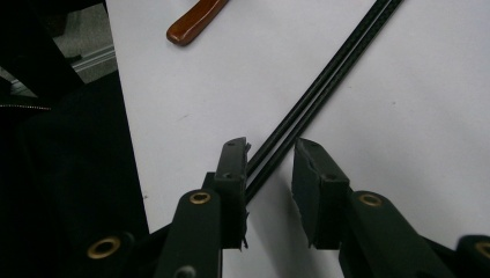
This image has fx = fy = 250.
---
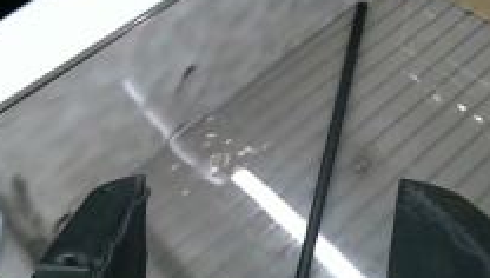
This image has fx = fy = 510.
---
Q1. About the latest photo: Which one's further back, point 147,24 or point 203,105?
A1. point 203,105

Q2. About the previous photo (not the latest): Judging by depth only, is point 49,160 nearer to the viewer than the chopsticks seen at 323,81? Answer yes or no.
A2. no

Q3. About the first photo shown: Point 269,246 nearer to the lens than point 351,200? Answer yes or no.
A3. no

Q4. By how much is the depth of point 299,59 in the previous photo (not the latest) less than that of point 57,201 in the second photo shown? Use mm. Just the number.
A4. 86

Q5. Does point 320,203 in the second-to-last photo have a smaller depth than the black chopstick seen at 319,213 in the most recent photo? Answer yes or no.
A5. yes

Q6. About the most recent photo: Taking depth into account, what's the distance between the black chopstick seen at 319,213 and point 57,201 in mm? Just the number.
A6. 117

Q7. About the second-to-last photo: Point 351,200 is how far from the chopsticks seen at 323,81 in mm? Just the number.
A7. 81

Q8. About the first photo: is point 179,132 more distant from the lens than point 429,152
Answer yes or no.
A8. yes

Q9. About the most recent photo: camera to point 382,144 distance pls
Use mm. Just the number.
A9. 244

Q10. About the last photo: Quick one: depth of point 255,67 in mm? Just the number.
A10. 268

